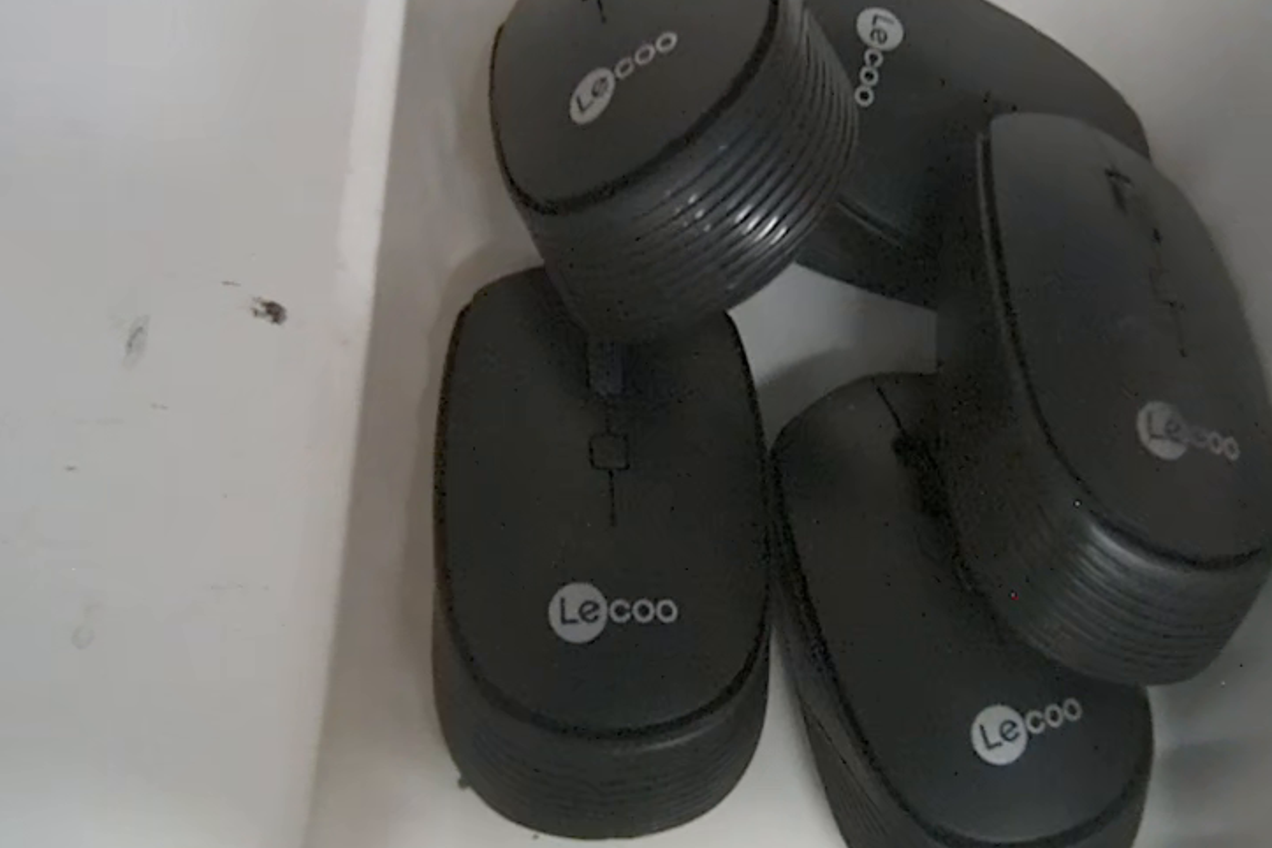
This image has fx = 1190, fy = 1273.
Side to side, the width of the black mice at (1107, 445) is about 0.053 m.
